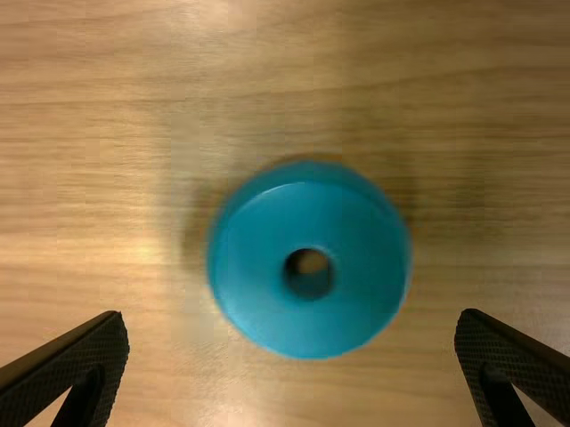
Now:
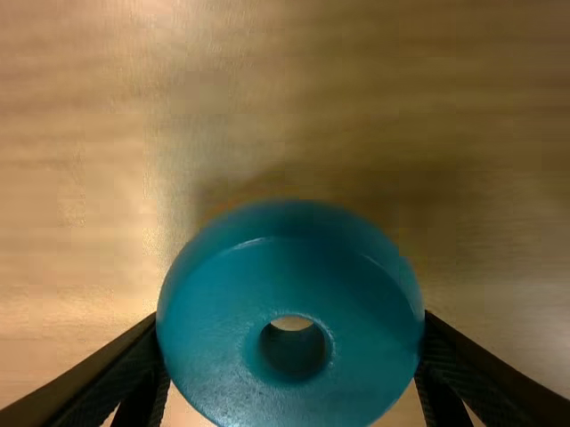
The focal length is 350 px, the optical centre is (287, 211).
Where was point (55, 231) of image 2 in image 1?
[132, 172]
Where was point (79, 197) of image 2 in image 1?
[158, 138]
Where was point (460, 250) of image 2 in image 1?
[526, 213]
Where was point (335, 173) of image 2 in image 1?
[406, 126]
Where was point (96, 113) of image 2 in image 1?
[183, 57]
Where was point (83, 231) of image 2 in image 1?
[158, 173]
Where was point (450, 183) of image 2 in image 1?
[520, 142]
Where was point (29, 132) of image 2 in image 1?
[119, 73]
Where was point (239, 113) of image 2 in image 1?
[318, 62]
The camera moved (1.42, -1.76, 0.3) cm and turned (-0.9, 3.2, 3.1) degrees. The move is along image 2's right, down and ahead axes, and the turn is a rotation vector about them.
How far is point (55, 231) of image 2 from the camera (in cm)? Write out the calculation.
Match in image 1: (132, 172)
Lens distortion: small
Without the rotation = (132, 172) rotated by (0.9, -3.2, -3.1) degrees = (106, 175)
Parallax in y = 175 - 231 = -56 px
Pixels from centre = 175 - 211 = -36 px
Depth = (focal length × move down - pixels from centre × move ahead) / parallax = (350 × (-1.76) - (-36) × 0.3) / (-56) = (-616 - (-10.8)) / (-56) = -605.2 / (-56) = 10.8 cm
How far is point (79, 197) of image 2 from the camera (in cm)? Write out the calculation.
Match in image 1: (158, 138)
Lens distortion: small
Without the rotation = (158, 138) rotated by (0.9, -3.2, -3.1) degrees = (131, 138)
Parallax in y = 138 - 197 = -59 px
Pixels from centre = 138 - 211 = -73 px
Depth = (focal length × move down - pixels from centre × move ahead) / parallax = (350 × (-1.76) - (-73) × 0.3) / (-59) = (-616 - (-21.9)) / (-59) = -594.1 / (-59) = 10.1 cm
